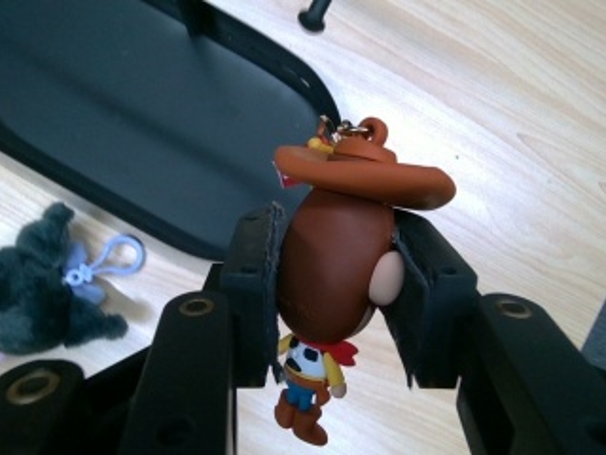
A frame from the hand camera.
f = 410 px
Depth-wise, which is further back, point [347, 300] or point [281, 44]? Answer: point [281, 44]
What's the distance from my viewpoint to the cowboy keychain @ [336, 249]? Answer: approx. 0.086 m
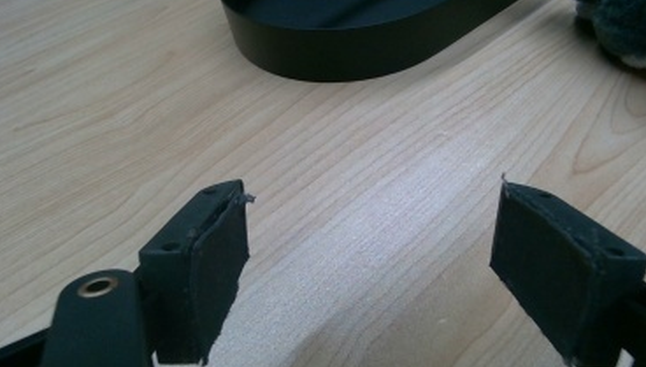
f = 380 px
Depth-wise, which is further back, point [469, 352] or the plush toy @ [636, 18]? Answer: the plush toy @ [636, 18]
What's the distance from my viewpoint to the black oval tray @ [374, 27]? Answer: approx. 0.182 m
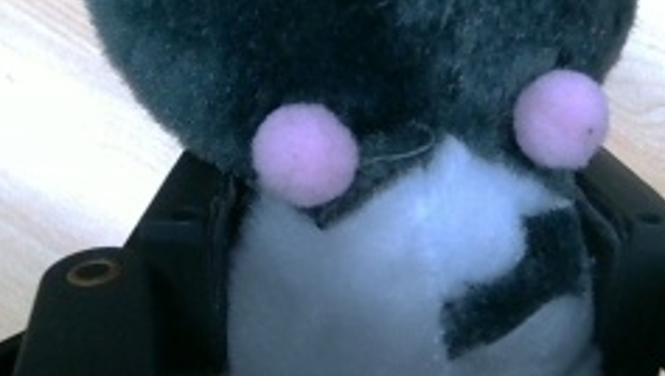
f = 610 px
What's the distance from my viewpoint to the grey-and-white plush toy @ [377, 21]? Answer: approx. 0.066 m
